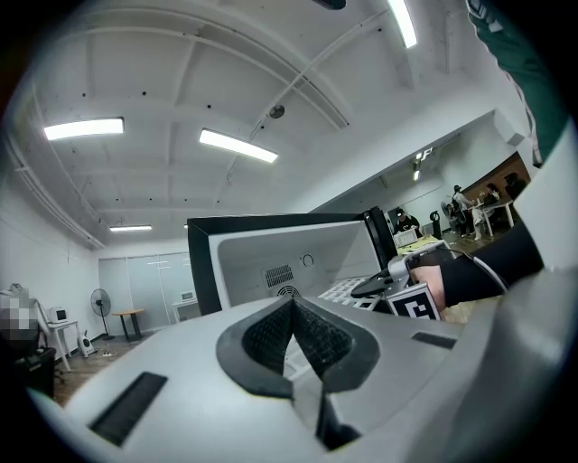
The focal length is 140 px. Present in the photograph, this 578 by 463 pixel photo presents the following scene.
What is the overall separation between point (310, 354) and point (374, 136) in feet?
10.059

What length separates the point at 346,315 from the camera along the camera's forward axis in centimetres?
6.9

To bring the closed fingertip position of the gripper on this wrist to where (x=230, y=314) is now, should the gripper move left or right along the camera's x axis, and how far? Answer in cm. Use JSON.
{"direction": "left", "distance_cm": 4.3}

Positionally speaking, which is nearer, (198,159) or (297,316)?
(297,316)

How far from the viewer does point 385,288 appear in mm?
187

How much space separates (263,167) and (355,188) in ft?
7.607

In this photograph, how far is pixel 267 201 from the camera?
431.3cm

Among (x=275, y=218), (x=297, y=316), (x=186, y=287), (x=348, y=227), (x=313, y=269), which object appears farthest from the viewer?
(x=186, y=287)

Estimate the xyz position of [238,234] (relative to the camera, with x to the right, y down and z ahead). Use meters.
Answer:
(-0.062, 0.007, 0.159)

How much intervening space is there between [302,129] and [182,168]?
9.304 feet

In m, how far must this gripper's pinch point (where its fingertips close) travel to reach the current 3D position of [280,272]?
0.300

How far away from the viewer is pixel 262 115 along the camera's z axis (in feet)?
6.540

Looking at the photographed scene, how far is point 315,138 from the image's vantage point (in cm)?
283.6

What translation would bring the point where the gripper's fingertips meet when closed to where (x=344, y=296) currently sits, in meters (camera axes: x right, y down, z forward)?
(0.115, 0.098, 0.167)

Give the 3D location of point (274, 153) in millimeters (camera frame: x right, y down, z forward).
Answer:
(-248, -1207, 2000)

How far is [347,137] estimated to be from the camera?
2378 millimetres

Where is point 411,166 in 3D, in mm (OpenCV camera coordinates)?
(4807, -2460, 4042)

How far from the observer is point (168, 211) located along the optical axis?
3558 millimetres

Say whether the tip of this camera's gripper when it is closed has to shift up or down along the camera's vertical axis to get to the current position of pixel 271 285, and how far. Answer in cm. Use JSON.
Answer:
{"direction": "down", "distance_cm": 10.6}

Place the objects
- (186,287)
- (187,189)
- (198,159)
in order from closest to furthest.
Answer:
1. (198,159)
2. (187,189)
3. (186,287)

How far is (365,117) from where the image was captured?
2021 millimetres

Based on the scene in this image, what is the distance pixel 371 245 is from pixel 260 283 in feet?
1.052

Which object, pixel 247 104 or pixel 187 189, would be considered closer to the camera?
pixel 247 104

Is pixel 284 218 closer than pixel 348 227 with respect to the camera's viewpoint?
Yes

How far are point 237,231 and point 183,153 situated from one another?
330.9 cm

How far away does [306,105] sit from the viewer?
1978mm

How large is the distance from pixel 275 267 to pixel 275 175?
150.74 inches
